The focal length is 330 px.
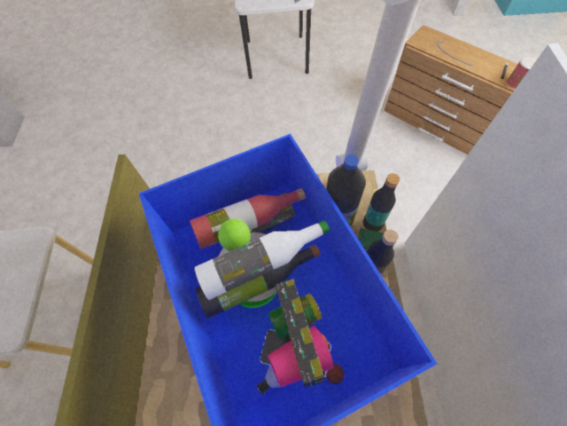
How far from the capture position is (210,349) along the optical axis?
2.605ft

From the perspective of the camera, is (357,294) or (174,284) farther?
(357,294)

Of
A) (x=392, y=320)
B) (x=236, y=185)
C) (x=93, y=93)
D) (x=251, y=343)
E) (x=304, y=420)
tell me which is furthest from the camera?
(x=93, y=93)

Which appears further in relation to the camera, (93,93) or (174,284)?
(93,93)

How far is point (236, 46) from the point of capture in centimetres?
239.8

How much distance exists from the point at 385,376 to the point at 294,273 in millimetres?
327

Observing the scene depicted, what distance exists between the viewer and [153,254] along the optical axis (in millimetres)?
1117

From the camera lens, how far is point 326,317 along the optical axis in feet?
2.80

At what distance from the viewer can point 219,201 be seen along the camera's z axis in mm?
958

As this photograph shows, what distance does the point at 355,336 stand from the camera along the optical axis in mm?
828

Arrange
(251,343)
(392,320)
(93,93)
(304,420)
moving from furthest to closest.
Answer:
(93,93) → (251,343) → (304,420) → (392,320)

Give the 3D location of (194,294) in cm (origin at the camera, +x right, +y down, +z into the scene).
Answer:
(-23.8, 21.7, 89.3)

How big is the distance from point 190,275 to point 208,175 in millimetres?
285

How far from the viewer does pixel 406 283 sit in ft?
5.09

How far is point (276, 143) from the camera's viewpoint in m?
0.86

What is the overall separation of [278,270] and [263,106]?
156.7 cm

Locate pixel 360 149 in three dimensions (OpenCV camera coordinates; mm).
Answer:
(192, -158, 835)

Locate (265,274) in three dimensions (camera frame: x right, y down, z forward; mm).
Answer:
(-41, 140, 761)

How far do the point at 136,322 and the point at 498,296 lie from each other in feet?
3.35

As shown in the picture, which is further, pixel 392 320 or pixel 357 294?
pixel 357 294

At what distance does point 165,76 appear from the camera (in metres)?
2.28

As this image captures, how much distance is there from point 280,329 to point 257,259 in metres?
0.17

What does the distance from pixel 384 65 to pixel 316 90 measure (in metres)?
1.65
